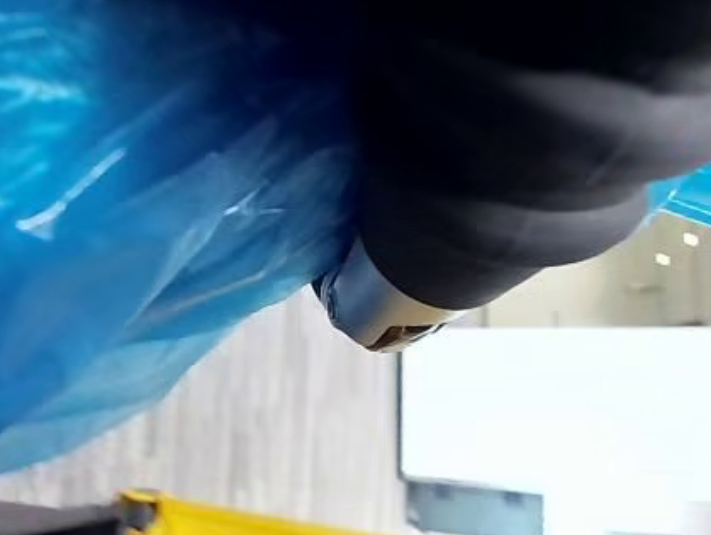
depth to the surface at (598,184) ... 76 mm
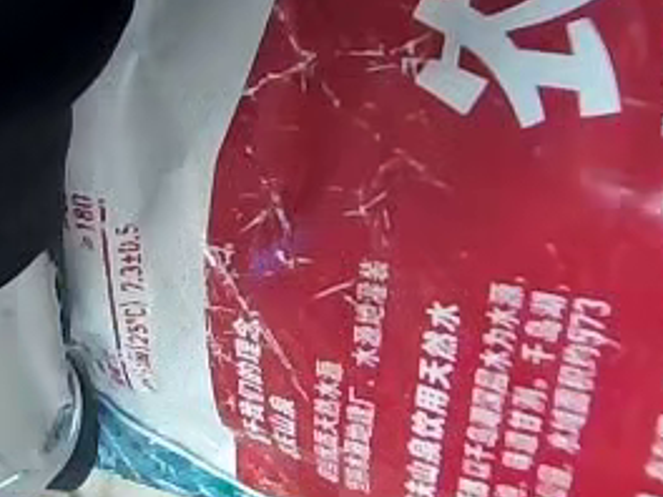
depth to the red label at (634,229) ... 59 mm
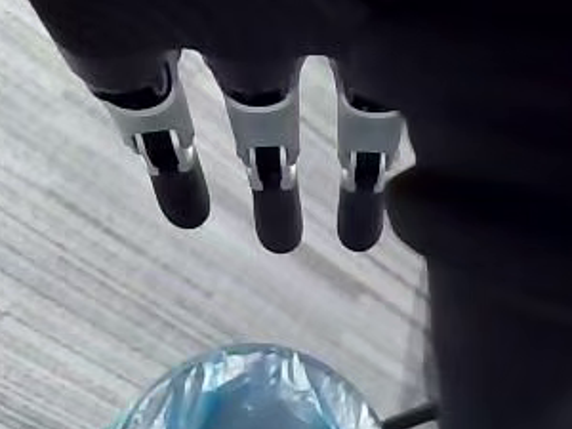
depth to the surface at (149,90) ... 130 mm
